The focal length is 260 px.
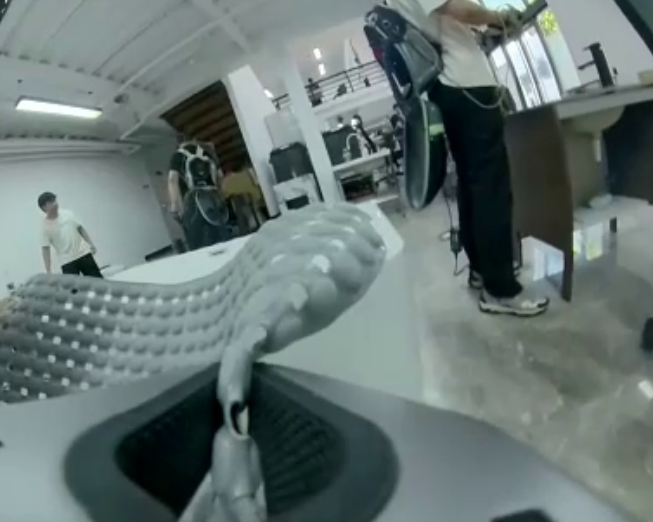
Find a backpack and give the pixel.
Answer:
(404, 56)

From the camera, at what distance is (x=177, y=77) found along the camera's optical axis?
3096 mm

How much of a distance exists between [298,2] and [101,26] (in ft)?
8.427

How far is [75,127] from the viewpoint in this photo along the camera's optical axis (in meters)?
2.621

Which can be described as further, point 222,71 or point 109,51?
point 222,71

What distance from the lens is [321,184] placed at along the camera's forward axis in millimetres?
3410

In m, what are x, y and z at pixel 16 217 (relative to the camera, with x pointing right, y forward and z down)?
(-3.909, 1.799, -0.478)

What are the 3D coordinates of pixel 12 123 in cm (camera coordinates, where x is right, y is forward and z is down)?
(-410.4, 156.8, -185.9)

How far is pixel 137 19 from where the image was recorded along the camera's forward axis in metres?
1.725

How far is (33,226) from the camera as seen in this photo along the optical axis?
206.2cm

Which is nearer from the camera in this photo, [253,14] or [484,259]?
[484,259]

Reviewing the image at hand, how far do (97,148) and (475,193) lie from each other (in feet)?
16.725

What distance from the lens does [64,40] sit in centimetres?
133.3

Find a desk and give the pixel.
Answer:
(574, 163)

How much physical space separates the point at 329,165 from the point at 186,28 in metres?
2.708

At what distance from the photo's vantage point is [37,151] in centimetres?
200.6

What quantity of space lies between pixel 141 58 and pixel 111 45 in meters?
0.588

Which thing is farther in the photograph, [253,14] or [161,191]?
[161,191]

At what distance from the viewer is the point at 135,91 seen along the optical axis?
2.972 m
